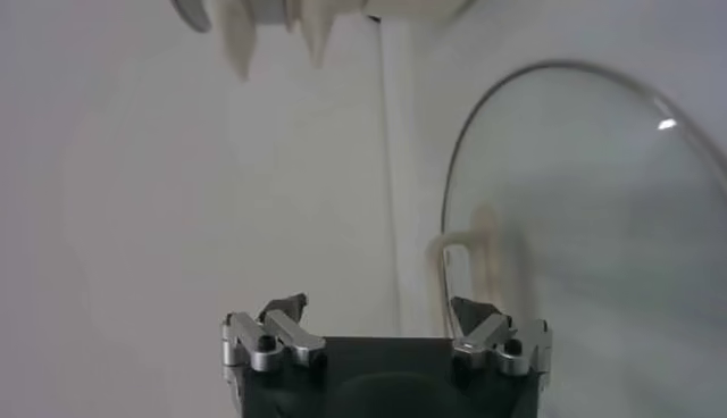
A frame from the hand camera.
> does the cover near column 592, row 228 sit closer to the lens than pixel column 425, row 185 does
Yes.
> Give the depth of pixel column 67, row 195 relative to the camera.
535 millimetres.
> Guess how far pixel column 21, row 74 is from the lens.
516 millimetres.
> Estimate the camera's range to pixel column 290, row 184.
579 millimetres.
> Figure out whether pixel column 278, row 218 or pixel column 482, row 43 is nearer the camera.
Pixel column 482, row 43.
> How far apart are the cover near column 592, row 228 and pixel column 482, row 43 in real space, point to point?
174 millimetres.
> Camera-to-pixel column 113, row 127 range?
537 millimetres.
